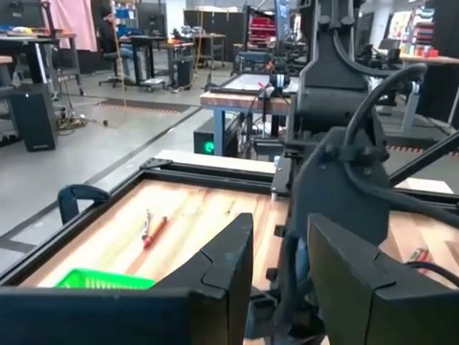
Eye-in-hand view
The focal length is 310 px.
In its own frame, the gripper should go toward the green basket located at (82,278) by 8.6 inches left and 7.4 inches down.
The forward distance from the fingertips along the gripper's pointing direction to the green basket is 8.2 inches.
